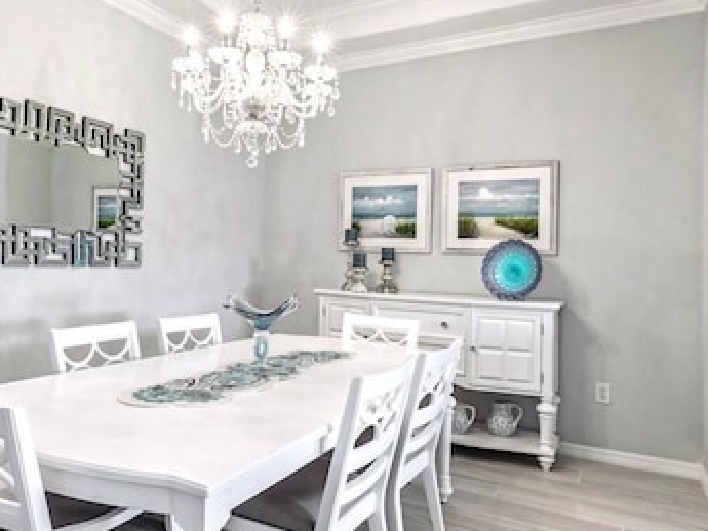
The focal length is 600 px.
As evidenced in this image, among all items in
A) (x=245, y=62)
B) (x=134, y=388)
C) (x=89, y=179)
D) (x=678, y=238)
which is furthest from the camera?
(x=678, y=238)

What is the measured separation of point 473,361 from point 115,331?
6.94ft

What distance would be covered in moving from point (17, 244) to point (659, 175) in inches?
140

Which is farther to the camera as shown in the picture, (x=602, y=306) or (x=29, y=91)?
(x=602, y=306)

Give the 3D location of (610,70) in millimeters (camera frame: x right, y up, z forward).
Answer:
(1498, 1165, 3914)

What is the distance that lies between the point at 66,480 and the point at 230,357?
53.1 inches

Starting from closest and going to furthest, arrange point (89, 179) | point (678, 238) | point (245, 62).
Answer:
point (245, 62), point (89, 179), point (678, 238)

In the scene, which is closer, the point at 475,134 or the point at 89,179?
the point at 89,179

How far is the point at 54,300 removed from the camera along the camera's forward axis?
9.77 ft

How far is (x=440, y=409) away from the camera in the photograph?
2372 millimetres

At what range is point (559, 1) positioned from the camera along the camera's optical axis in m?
3.73

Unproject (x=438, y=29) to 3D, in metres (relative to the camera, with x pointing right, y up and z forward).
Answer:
(0.52, 1.53, 4.09)

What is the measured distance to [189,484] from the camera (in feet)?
3.81

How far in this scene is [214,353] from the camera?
2.66 meters

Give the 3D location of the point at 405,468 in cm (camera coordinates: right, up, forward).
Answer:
(17, -73, 219)

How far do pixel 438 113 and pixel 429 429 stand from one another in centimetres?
259

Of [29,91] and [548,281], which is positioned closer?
[29,91]

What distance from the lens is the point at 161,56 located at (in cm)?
375

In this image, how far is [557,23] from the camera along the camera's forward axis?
13.1 ft

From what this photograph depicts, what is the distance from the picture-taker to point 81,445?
132 centimetres

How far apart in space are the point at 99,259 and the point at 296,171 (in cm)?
191

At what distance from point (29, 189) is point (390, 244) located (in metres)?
2.45

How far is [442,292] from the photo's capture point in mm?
4211
